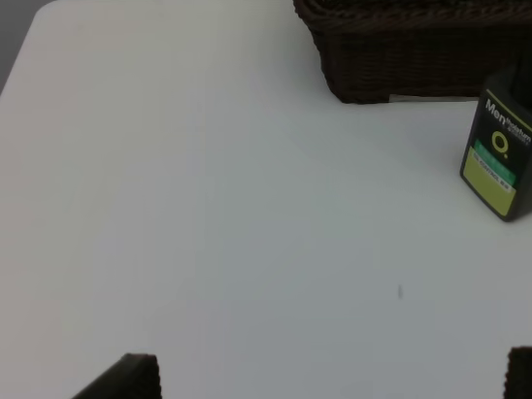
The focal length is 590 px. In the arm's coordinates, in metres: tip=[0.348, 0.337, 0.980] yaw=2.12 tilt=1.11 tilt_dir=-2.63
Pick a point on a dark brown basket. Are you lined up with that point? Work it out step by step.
Dark brown basket: pixel (384, 42)
Spot straight below the gripper: below the picture
Gap right in the picture ≈ 0.063 m
Gap up in the picture ≈ 0.347 m
Picture right, in the arm's axes = (cos(yaw), sin(yaw)) = (cos(2.12), sin(2.12)) = (-0.522, 0.853)
Picture up, in the arm's axes = (-sin(yaw), cos(yaw)) = (-0.853, -0.522)
Move = gap right × picture right + gap up × picture up = 0.063 × (-0.522, 0.853) + 0.347 × (-0.853, -0.522) = (-0.329, -0.127) m
Target = tip + move = (0.348, 0.337) + (-0.329, -0.127) = (0.019, 0.210) m
Distance to move = √((-0.329)² + (-0.127)²) = 0.353 m
Lined up (within 0.02 m)? 0.353 ≥ 0.02, so no
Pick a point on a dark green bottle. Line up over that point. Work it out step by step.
Dark green bottle: pixel (527, 122)
Spot straight below the gripper: below the picture
Gap right in the picture ≈ 0.137 m
Gap up in the picture ≈ 0.227 m
Picture right, in the arm's axes = (cos(yaw), sin(yaw)) = (cos(2.12), sin(2.12)) = (-0.522, 0.853)
Picture up, in the arm's axes = (-sin(yaw), cos(yaw)) = (-0.853, -0.522)
Move = gap right × picture right + gap up × picture up = 0.137 × (-0.522, 0.853) + 0.227 × (-0.853, -0.522) = (-0.265, -0.002) m
Target = tip + move = (0.348, 0.337) + (-0.265, -0.002) = (0.083, 0.335) m
Distance to move = √((-0.265)² + (-0.002)²) = 0.265 m
Lined up to begin with (within 0.02 m)? 0.265 ≥ 0.02, so no
